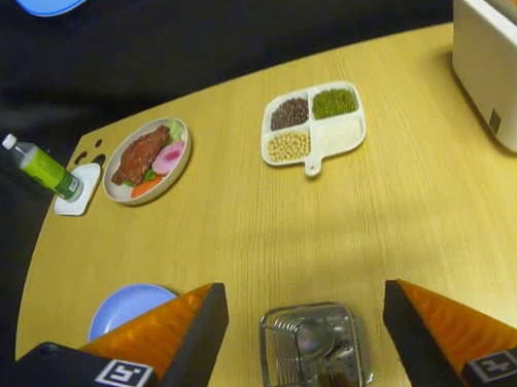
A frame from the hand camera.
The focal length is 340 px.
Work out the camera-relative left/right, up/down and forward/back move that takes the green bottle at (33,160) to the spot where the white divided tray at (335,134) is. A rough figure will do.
0.58m right, 0.04m up and 0.03m back
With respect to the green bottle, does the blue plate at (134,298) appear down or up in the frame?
Down
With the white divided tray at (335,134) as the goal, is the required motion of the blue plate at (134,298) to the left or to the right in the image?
Right
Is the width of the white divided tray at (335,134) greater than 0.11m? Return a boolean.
True
